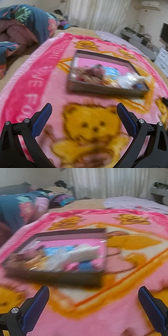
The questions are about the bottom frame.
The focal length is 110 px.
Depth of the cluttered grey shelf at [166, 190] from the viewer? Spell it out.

One hundred fifty-five centimetres.

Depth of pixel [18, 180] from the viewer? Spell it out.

One hundred fifty-seven centimetres.

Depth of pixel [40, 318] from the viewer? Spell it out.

Sixteen centimetres.

